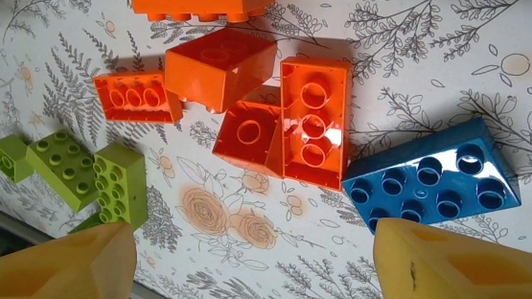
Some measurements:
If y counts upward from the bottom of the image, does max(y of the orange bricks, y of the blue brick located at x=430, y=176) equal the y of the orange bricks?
yes
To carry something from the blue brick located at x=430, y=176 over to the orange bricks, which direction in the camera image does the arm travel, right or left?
left
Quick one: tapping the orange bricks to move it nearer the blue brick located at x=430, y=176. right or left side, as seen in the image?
left
